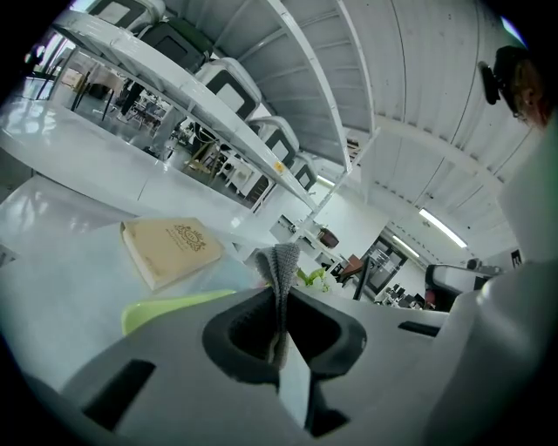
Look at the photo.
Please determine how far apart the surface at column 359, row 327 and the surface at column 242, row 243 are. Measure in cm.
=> 73.0
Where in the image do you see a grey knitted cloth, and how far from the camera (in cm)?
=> column 282, row 266, 9.8 cm
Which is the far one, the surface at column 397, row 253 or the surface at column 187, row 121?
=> surface at column 397, row 253
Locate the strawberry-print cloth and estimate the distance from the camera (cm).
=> No strawberry-print cloth in this image.
